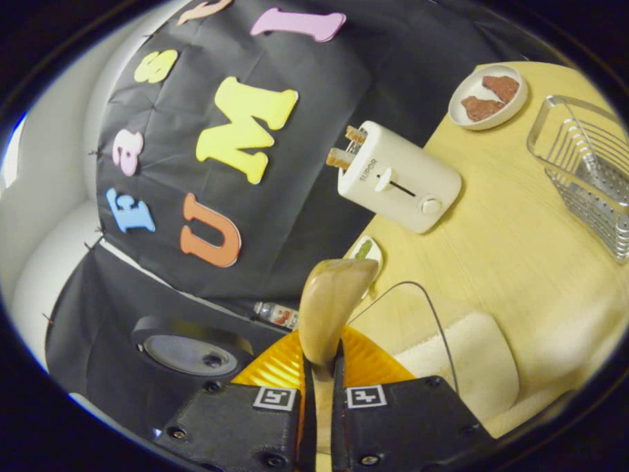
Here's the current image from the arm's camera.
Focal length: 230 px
- depth of point (325, 181): 651 millimeters.
- estimated depth of point (260, 219): 741 millimeters.
- farther from viewpoint point (392, 228) vs point (399, 176): Point (392, 228).
